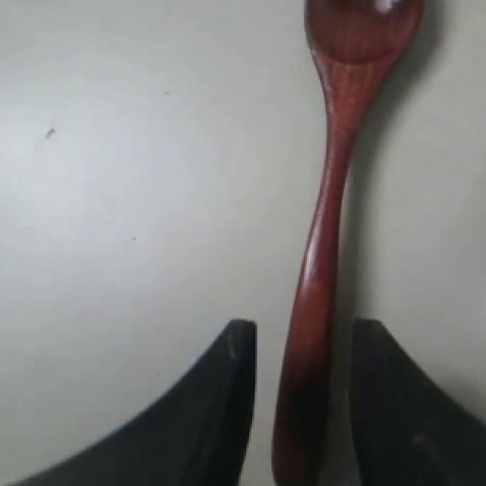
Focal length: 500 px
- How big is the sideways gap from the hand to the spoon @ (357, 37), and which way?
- 0.7 inches to the right, more or less.
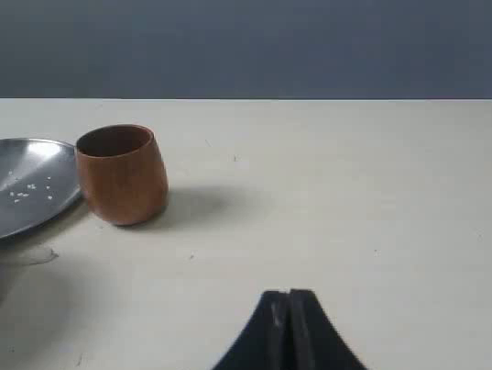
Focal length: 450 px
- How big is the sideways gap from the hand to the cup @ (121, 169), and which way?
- 5.5 inches to the left, more or less.
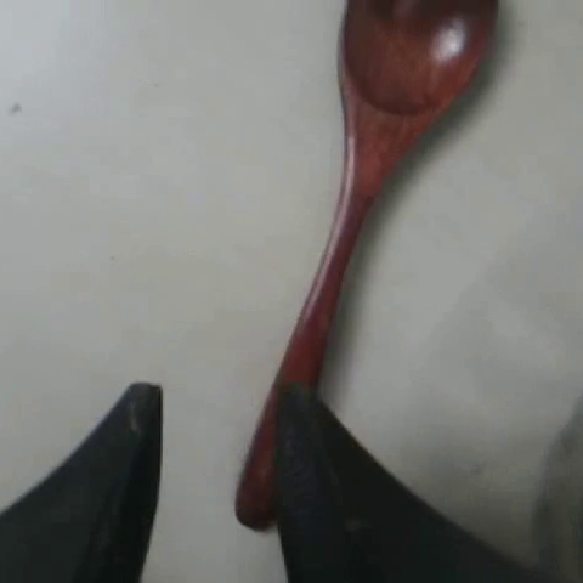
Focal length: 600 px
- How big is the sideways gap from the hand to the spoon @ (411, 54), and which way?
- 2.1 inches to the right, more or less.
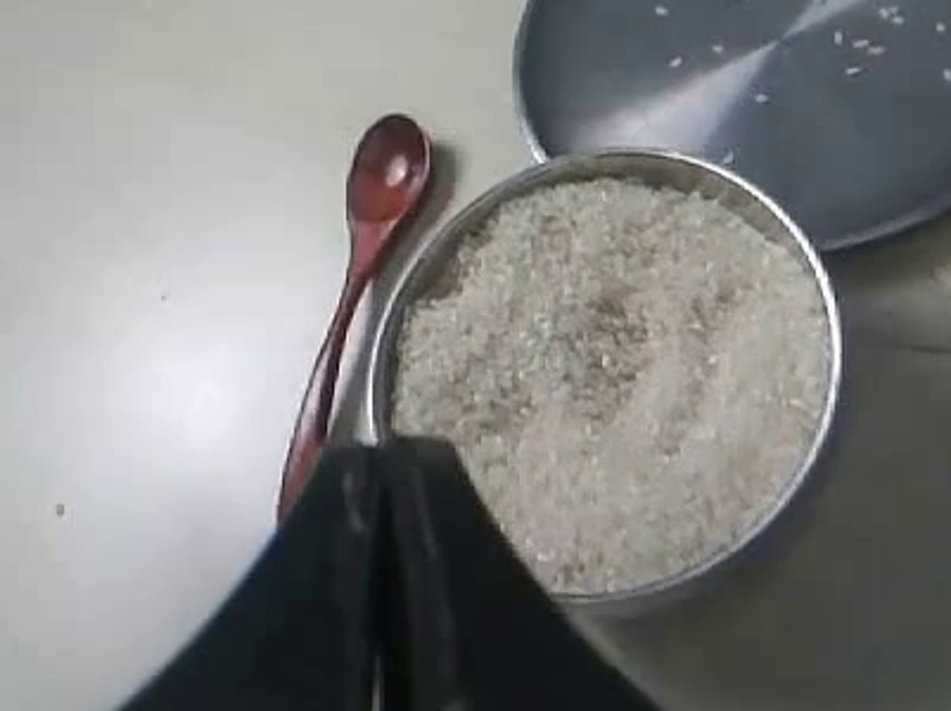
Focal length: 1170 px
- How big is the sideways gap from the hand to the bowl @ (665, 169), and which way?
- 3.4 inches to the right, more or less.
